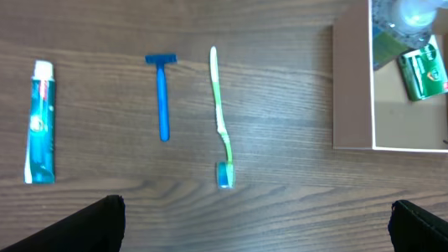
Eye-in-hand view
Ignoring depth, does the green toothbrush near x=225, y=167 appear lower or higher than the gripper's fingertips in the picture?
higher
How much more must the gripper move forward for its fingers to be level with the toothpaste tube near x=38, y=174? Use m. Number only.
0.184
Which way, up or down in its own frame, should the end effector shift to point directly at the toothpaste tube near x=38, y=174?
down
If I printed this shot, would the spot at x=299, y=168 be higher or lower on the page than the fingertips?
higher
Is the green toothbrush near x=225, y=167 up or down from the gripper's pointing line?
down
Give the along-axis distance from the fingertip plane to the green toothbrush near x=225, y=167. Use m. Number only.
0.212
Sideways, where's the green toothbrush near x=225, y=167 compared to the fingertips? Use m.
left 0.042
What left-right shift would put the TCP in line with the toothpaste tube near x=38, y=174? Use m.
left 0.262
